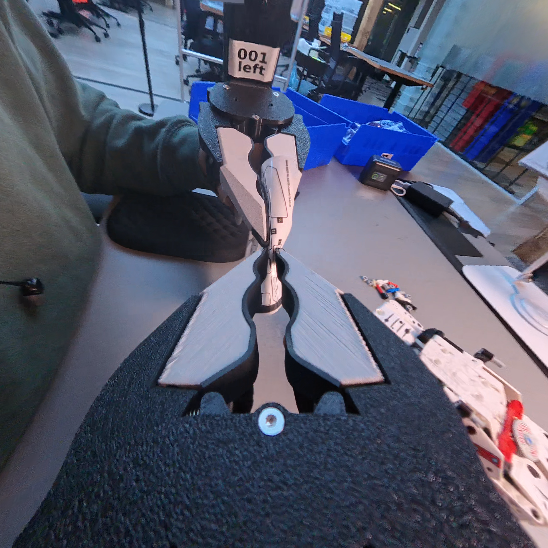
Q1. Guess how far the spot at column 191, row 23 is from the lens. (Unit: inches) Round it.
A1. Looks like 87 in.

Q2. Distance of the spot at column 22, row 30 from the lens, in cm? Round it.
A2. Approximately 21 cm.

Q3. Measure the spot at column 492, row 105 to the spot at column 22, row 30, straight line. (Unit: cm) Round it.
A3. The distance is about 550 cm.

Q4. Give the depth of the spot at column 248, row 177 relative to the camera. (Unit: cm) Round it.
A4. The depth is 16 cm.

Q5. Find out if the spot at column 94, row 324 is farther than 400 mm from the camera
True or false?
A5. false

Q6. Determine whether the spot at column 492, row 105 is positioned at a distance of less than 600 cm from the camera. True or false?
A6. true

